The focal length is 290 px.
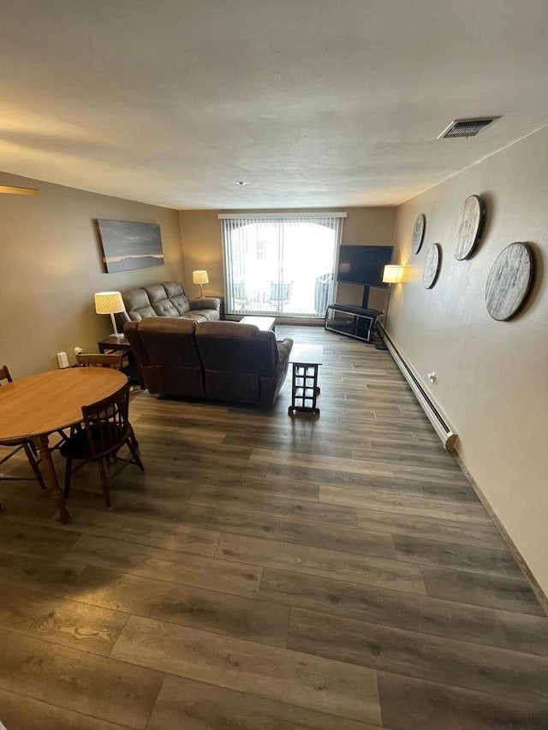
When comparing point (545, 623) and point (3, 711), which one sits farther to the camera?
point (545, 623)

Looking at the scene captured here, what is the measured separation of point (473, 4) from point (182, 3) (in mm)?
838

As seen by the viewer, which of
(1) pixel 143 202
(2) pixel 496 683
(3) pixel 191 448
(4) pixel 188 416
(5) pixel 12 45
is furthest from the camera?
(1) pixel 143 202

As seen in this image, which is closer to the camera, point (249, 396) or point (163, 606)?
point (163, 606)

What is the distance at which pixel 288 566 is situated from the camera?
165 cm

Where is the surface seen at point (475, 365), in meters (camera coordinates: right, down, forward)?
(1.58, 0.01, 2.27)

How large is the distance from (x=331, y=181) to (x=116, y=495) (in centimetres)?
386

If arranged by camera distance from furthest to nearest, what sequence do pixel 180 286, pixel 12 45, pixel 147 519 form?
pixel 180 286 → pixel 147 519 → pixel 12 45

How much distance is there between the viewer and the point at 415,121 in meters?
1.68

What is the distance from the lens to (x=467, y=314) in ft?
8.00

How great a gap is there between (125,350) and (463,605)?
13.5 ft

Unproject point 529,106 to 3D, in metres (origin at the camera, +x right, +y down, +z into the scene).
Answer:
(1.29, -1.30, 1.46)

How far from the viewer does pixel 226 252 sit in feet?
21.7

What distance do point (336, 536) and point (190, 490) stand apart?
3.53 feet

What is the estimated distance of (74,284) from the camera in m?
3.89

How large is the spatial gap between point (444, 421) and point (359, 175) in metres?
2.65

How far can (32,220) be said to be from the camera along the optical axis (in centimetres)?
330

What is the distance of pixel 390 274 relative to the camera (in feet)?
15.6

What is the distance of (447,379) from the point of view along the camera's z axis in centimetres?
278

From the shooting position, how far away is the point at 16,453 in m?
2.54

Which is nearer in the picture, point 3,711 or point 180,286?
point 3,711

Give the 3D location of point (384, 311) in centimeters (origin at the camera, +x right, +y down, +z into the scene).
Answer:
(229, -110, 602)

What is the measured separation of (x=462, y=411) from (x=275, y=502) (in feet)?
5.69
